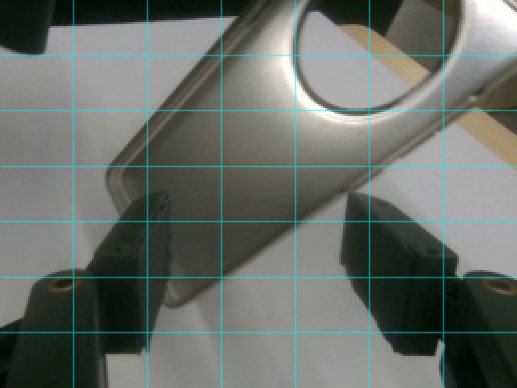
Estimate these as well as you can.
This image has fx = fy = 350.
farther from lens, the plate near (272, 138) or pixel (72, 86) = pixel (72, 86)
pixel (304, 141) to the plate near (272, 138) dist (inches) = 0.5
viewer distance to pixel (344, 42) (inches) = 18.1
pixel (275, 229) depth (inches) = 6.0
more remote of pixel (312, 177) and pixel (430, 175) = pixel (430, 175)
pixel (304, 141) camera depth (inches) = 5.6
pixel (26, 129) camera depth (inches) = 10.2
